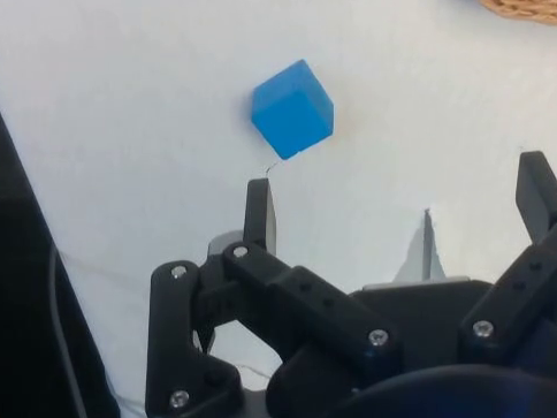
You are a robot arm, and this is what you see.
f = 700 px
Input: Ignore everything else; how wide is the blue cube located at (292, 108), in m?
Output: 0.065 m
